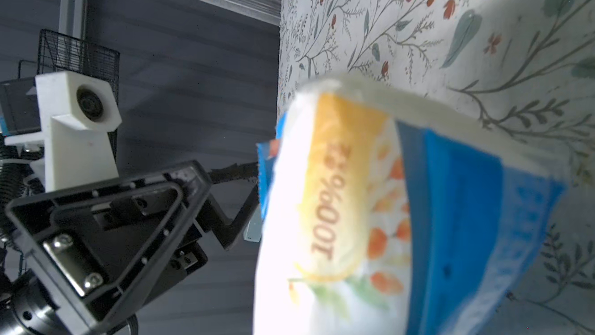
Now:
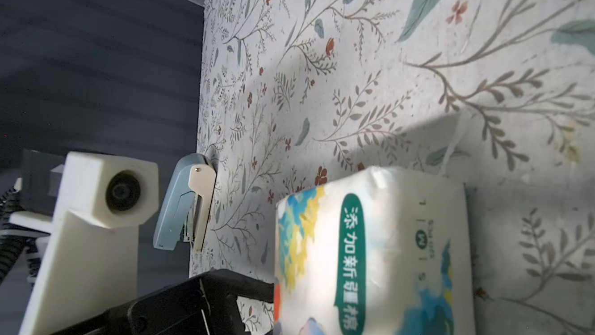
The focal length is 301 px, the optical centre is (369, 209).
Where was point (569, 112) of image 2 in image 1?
[585, 140]
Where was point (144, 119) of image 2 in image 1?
[234, 130]
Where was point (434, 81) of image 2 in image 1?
[472, 105]
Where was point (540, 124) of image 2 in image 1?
[560, 149]
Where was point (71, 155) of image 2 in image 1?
moved
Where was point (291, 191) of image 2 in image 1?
hidden
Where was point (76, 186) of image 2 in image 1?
moved
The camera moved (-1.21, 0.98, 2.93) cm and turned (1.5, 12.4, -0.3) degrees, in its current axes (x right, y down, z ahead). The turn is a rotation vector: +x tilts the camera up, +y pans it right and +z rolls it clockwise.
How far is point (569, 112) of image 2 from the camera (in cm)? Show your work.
Match in image 1: (585, 140)
Lens distortion: small, but non-square pixels can throw off triangulation
Estimated depth: about 10.5 cm
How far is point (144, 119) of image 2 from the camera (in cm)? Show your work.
Match in image 1: (234, 130)
Lens distortion: small
Without the rotation = (234, 130) rotated by (-1.5, -12.4, 0.3) degrees = (148, 127)
Shift in y = 127 - 119 = 8 px, too small to triangulate
Estimated depth: about 58.2 cm
